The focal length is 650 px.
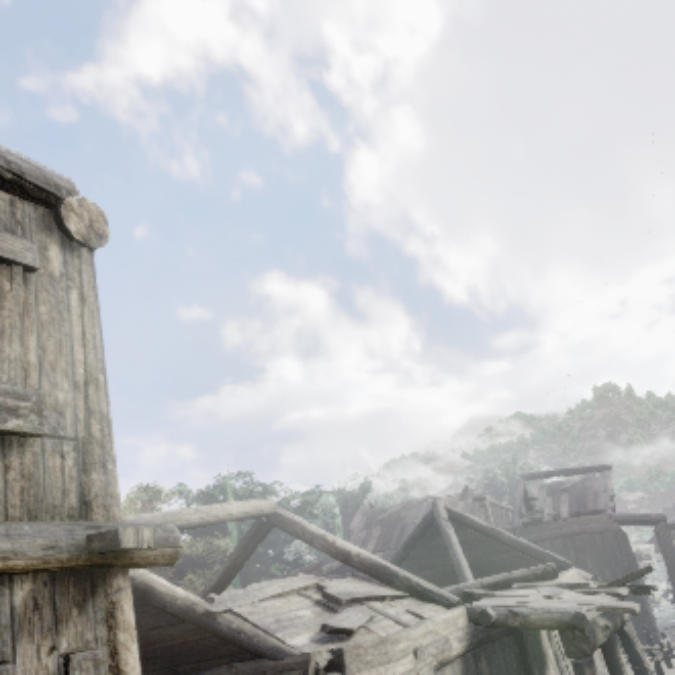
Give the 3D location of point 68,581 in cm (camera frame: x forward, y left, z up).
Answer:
(438, 162, -154)

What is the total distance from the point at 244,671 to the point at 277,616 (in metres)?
0.98

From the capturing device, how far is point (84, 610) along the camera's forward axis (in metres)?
4.37

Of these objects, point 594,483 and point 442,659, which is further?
point 594,483

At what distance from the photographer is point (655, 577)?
64.7 m

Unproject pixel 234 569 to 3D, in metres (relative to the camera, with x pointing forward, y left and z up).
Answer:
(16.20, 2.31, -5.64)

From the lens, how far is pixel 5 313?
4.81 m

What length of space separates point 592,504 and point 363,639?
22.8 meters

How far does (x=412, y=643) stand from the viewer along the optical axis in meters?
11.1

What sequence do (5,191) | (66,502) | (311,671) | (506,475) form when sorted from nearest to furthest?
1. (66,502)
2. (5,191)
3. (311,671)
4. (506,475)

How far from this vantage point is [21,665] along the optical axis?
157 inches

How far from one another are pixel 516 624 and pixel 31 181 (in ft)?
37.4

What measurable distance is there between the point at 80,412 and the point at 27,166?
1.96 meters

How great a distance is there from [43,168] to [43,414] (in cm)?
208

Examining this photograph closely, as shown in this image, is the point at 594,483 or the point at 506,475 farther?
the point at 506,475

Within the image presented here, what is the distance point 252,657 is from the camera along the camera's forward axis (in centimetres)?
990

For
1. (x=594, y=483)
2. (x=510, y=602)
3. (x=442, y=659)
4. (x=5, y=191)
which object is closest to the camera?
(x=5, y=191)

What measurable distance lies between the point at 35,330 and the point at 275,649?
22.0ft

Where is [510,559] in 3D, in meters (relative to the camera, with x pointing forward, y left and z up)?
(21.42, -6.03, -7.63)

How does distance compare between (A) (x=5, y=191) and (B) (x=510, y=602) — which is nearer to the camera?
(A) (x=5, y=191)

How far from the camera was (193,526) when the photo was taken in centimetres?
1408

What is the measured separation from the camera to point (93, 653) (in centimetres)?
426

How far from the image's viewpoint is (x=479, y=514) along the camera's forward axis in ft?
109
